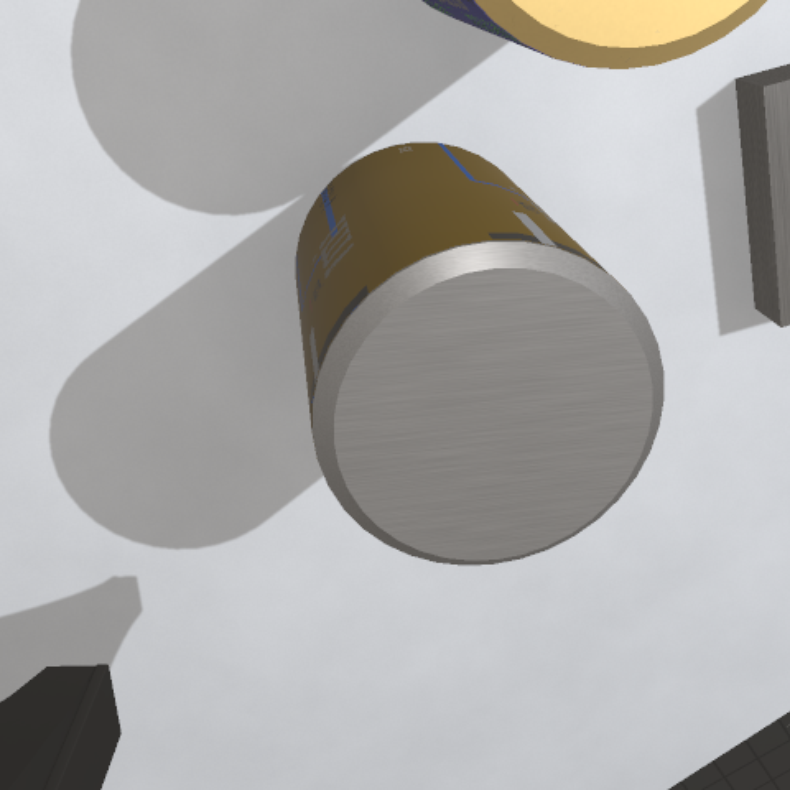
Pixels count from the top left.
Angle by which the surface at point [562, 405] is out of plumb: 90°
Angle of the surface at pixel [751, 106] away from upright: 0°
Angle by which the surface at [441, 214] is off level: 90°
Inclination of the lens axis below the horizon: 64°
